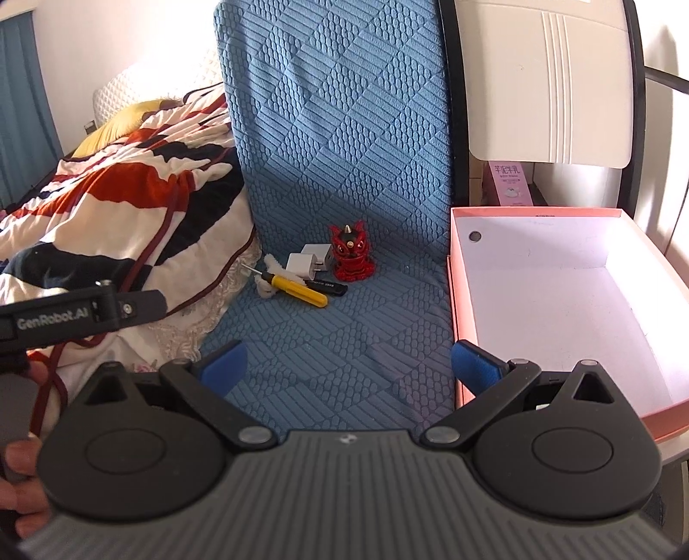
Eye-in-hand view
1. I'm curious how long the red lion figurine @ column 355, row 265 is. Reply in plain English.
The maximum extent of the red lion figurine @ column 355, row 265 is roughly 3.7 inches.
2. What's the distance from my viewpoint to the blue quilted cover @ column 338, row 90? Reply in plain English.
The camera is separated from the blue quilted cover @ column 338, row 90 by 16.7 inches.
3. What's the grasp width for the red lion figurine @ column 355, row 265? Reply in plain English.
For the red lion figurine @ column 355, row 265, the width is 2.3 inches.
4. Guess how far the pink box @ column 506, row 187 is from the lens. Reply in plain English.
From the lens, the pink box @ column 506, row 187 is about 47.8 inches away.
